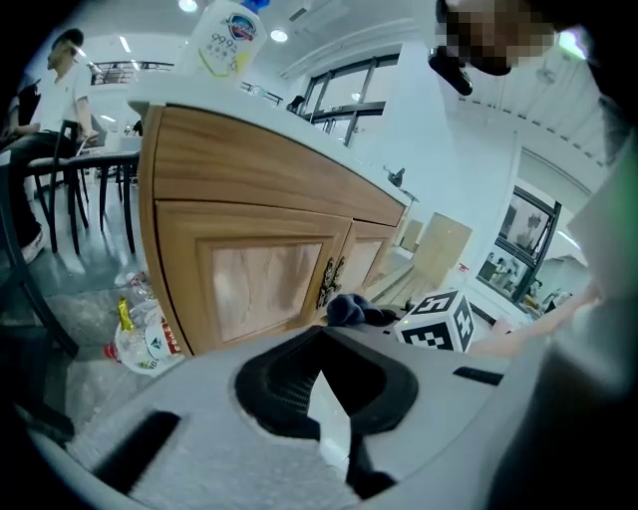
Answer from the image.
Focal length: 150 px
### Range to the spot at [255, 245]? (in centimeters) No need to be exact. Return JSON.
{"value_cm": 18}

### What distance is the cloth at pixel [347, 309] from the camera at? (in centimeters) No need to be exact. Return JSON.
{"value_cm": 24}

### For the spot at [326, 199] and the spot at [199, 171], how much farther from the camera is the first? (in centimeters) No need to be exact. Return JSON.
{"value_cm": 11}

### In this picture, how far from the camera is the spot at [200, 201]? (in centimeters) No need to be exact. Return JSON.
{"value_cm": 11}

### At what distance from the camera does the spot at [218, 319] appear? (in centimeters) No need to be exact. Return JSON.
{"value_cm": 19}

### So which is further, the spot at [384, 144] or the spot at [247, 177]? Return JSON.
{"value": "spot at [384, 144]"}

